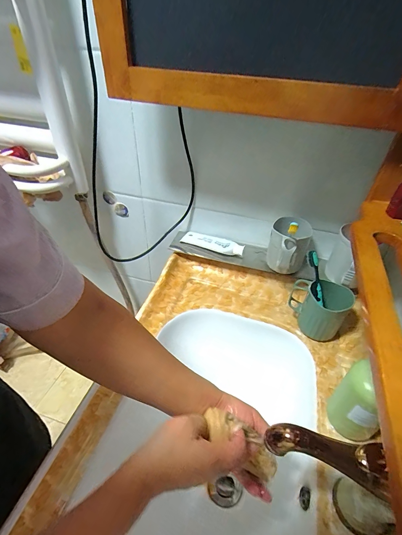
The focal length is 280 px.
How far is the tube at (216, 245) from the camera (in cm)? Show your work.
Edges: (183, 235), (243, 252)
True span ≈ 15.7 cm
Apparent span = √((243 − 183)² + (252 − 235)²) = 62 px
Depth = focal length × true span ÷ apparent span = 280 × 15.7 ÷ 62 = 70.9 cm
